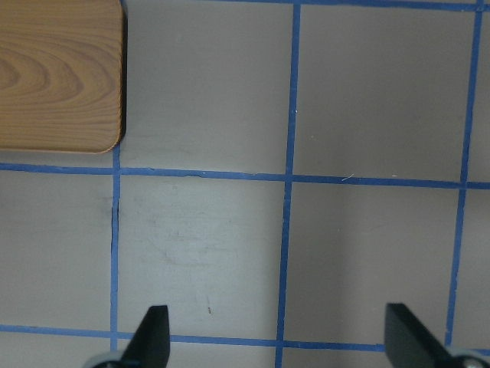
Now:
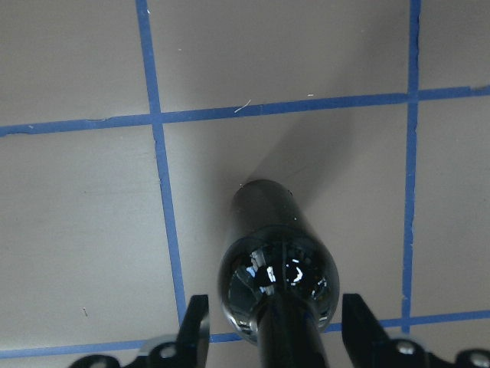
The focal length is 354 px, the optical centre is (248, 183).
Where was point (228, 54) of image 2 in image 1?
[343, 143]
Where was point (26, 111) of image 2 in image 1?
[203, 162]
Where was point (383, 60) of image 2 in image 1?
[445, 159]
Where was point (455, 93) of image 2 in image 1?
out of view
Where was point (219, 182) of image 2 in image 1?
[323, 226]
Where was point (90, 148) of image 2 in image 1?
[240, 192]
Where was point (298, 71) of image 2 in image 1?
[387, 159]
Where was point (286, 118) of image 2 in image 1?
[376, 189]
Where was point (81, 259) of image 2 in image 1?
[216, 270]
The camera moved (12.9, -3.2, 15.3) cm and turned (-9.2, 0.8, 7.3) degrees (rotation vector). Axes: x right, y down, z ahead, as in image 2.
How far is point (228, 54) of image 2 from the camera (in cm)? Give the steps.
In image 1: (343, 143)
Lens distortion: small
Without the rotation = (343, 143) rotated by (9.2, -0.8, -7.3) degrees = (331, 72)
Parallax in x = 331 - 228 = 103 px
Pixels from centre = 331 - 248 = 83 px
Depth = (focal length * move right - pixels from centre * move ahead) / parallax = (354 * 12.9 - 83 * 15.3) / 103 = (4566.6 - 1269.9) / 103 = 3296.7 / 103 = 32.0 cm
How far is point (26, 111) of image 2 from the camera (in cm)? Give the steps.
In image 1: (203, 162)
Lens distortion: small
Without the rotation = (203, 162) rotated by (9.2, -0.8, -7.3) degrees = (191, 110)
Parallax in x = 191 - 26 = 165 px
Pixels from centre = 191 - 248 = -57 px
Depth = (focal length * move right - pixels from centre * move ahead) / parallax = (354 * 12.9 - (-57) * 15.3) / 165 = (4566.6 - (-872.1)) / 165 = 5438.7 / 165 = 33.0 cm
